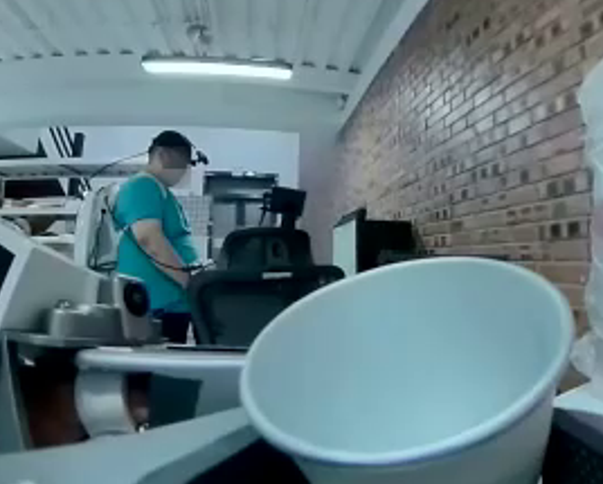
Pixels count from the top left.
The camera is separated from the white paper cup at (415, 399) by 0.087 meters.
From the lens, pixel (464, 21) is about 1.169 meters away.
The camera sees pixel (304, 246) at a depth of 1.150 meters.
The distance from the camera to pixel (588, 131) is 0.320 meters.
